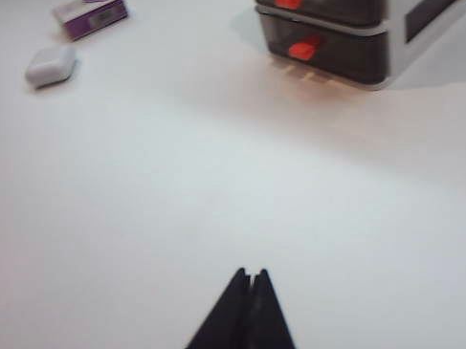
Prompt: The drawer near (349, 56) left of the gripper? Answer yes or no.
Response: no

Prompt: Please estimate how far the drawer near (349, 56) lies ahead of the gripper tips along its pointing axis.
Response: 24.2 cm

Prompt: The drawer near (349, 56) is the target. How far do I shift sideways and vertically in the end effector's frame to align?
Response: 4.6 cm to the right, 5.0 cm down

